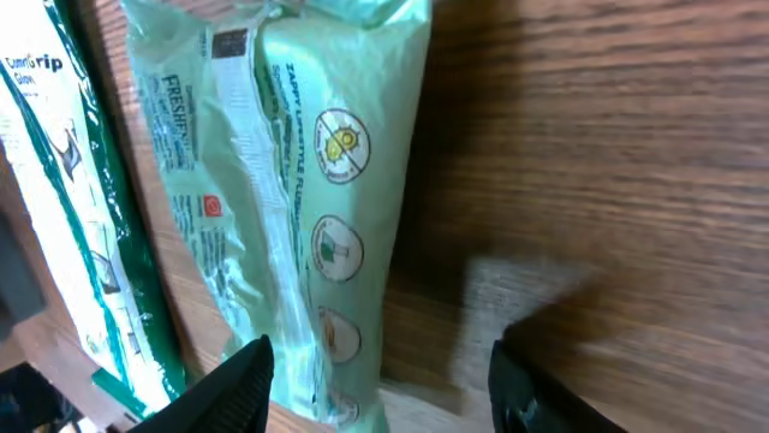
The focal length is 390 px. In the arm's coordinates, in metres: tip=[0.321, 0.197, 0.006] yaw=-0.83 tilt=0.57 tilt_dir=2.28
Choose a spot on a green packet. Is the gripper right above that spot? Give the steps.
Green packet: pixel (279, 85)
Going straight down, the gripper lands at: (379, 358)
Gap right in the picture ≈ -0.016 m
Gap up in the picture ≈ 0.064 m
Picture right, in the arm's axes = (cos(yaw), sin(yaw)) = (cos(-0.83), sin(-0.83)) = (0.675, -0.738)
Picture up, in the arm's axes = (-sin(yaw), cos(yaw)) = (0.738, 0.675)
Move = gap right * picture right + gap up * picture up = -0.016 * (0.675, -0.738) + 0.064 * (0.738, 0.675) = (0.036, 0.055) m
New position = tip + move = (0.321, 0.197) + (0.036, 0.055) = (0.357, 0.252) m
Distance to move = sqrt(0.036^2 + 0.055^2) = 0.066 m
Lined up (within 0.02 m)? 0.066 >= 0.02, so no
